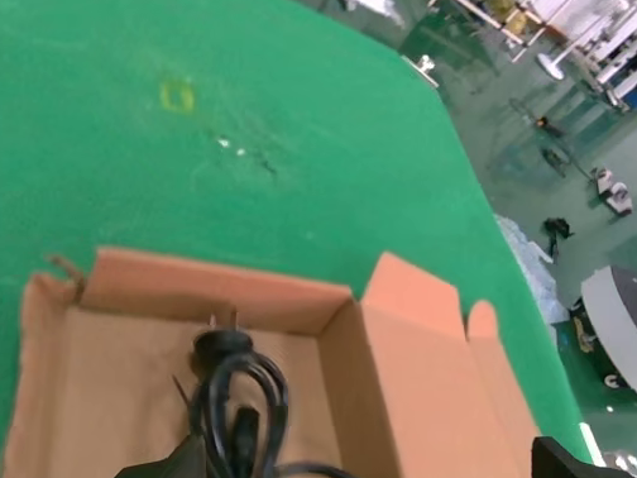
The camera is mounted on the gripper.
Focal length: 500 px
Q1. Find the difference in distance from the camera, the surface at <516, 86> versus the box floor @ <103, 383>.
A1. approx. 3.68m

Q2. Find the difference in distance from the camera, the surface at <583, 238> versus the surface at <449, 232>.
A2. approx. 2.31m

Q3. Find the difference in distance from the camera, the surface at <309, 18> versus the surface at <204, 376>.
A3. approx. 0.39m

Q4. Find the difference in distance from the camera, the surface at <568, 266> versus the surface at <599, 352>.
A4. approx. 0.48m

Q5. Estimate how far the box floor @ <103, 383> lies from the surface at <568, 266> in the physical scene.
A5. approx. 2.72m

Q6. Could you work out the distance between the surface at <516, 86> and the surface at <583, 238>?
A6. approx. 1.64m

